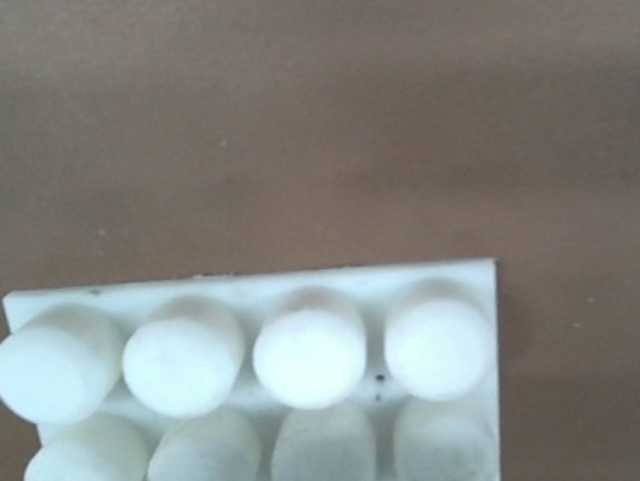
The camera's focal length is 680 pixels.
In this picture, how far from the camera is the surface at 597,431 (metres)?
Around 0.185 m.
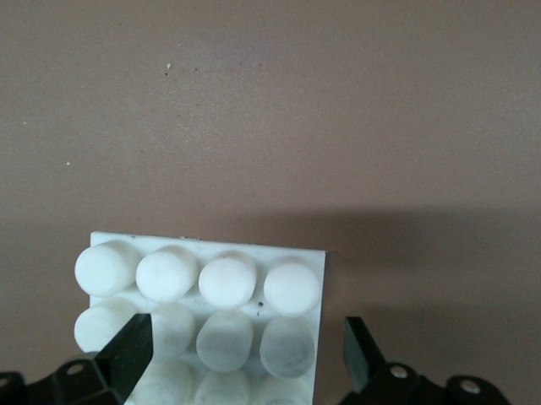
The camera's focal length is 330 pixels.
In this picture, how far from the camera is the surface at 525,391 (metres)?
Around 0.172 m.
